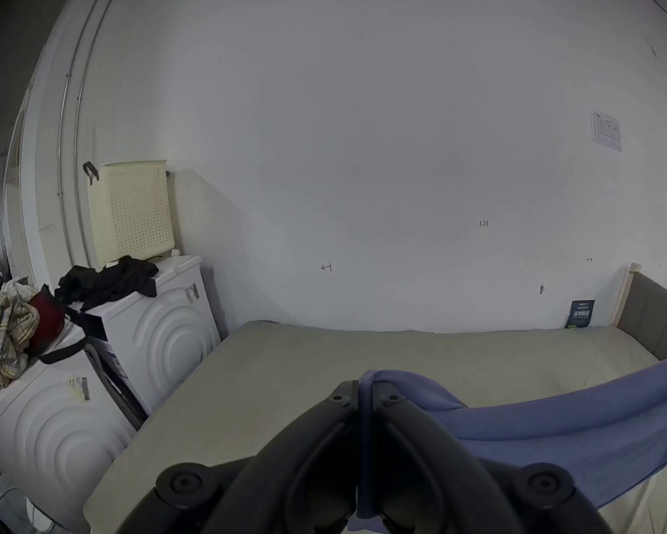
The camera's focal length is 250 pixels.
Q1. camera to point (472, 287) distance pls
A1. It's 92.7 cm away.

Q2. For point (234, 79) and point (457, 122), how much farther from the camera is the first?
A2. That's about 13.5 cm.

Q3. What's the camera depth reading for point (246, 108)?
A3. 91.9 cm from the camera.

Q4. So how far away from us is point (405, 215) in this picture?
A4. That's 91.2 cm.

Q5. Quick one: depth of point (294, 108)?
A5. The camera is 87.7 cm from point (294, 108).

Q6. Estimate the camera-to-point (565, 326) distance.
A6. Its depth is about 84.8 cm.

